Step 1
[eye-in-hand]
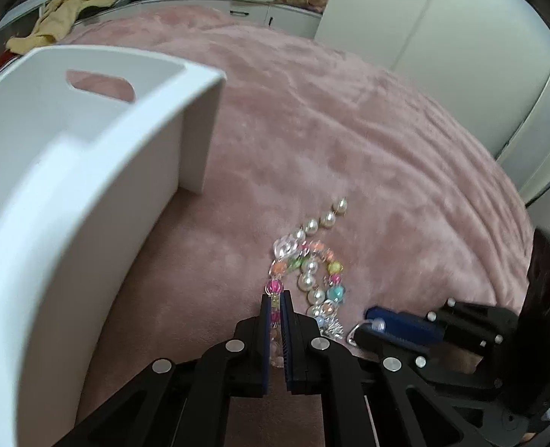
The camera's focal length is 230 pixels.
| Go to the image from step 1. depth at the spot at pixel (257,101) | 23.3 centimetres. |
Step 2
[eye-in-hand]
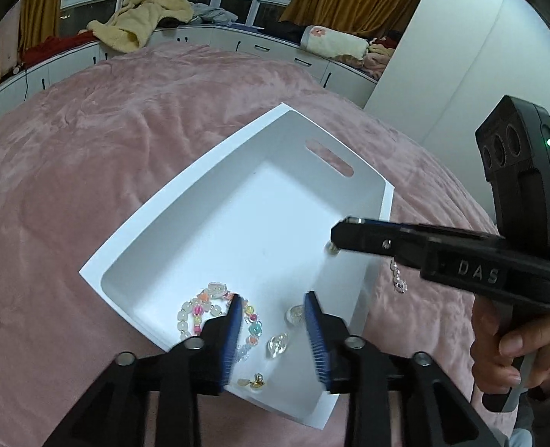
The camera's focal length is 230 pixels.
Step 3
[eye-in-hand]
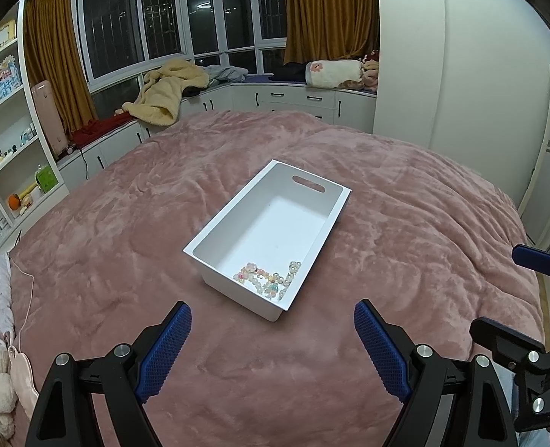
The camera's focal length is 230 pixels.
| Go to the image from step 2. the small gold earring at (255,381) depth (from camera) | 19.0 centimetres. |
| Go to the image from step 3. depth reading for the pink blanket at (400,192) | 59.8 centimetres. |
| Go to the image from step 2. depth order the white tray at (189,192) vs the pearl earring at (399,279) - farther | The pearl earring. |
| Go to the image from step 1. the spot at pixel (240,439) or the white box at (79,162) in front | The white box at (79,162). |
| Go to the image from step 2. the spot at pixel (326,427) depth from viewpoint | 17.1 centimetres. |
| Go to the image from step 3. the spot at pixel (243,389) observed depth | 28.5 centimetres. |
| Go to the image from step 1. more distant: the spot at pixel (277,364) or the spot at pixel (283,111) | The spot at pixel (283,111). |
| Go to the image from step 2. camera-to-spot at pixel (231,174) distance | 24.6 centimetres. |
